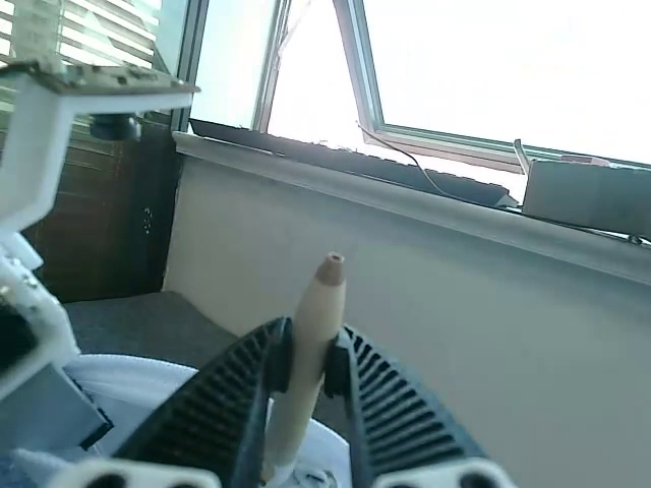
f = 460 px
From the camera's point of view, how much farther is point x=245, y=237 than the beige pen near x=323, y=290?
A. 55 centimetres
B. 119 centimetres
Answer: A. 55 centimetres
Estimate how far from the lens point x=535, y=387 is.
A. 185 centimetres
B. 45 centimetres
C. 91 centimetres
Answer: B. 45 centimetres
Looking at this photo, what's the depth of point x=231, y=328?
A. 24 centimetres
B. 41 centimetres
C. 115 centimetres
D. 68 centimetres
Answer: D. 68 centimetres
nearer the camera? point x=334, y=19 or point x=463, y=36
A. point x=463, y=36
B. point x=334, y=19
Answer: A. point x=463, y=36
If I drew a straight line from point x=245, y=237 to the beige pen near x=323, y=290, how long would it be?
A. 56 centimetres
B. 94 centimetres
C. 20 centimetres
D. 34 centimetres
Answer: A. 56 centimetres
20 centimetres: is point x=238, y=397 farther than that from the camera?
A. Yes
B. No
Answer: B. No
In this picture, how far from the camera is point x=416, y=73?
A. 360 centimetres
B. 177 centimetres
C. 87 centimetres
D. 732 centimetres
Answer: C. 87 centimetres
